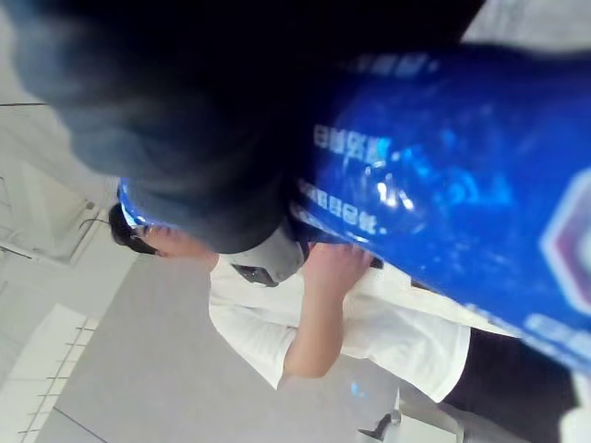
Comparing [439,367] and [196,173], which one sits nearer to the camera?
[196,173]

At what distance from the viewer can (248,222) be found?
0.079m

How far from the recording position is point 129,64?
1.63 inches

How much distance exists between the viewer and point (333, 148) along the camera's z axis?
65 millimetres

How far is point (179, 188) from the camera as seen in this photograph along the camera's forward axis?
0.064m

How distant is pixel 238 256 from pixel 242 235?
0.045 feet

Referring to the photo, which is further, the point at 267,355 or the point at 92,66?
the point at 267,355

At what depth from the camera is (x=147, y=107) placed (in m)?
0.046

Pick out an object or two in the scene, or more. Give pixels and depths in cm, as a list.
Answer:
- blue tube [444,213]: 4.8 cm

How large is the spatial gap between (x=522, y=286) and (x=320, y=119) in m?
0.051

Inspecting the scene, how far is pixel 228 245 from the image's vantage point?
8.5cm

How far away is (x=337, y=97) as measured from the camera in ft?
0.199

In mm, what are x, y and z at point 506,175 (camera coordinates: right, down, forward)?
(31, -8, 40)

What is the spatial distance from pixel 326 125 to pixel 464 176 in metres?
0.032

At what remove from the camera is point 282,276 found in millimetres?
113

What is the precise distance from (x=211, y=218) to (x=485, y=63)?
2.46 inches

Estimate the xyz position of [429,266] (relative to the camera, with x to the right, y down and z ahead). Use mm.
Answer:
(30, 7, 58)
